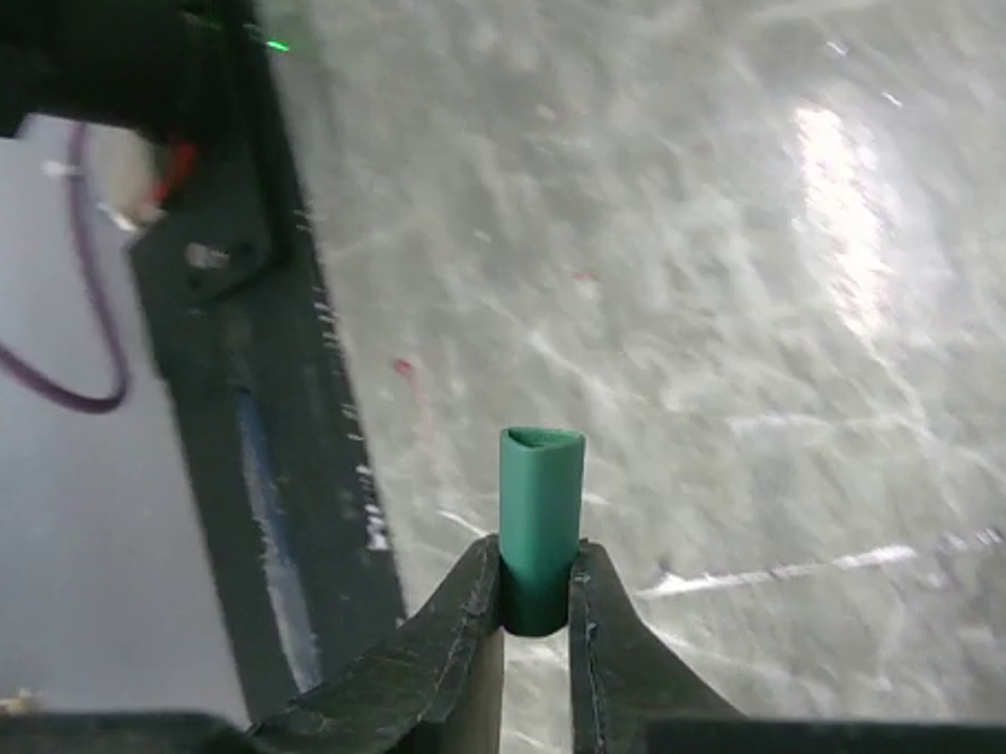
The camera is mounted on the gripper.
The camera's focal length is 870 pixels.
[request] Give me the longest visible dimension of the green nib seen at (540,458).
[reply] Approximately 3.3 cm.
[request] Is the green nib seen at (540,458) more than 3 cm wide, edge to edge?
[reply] No.
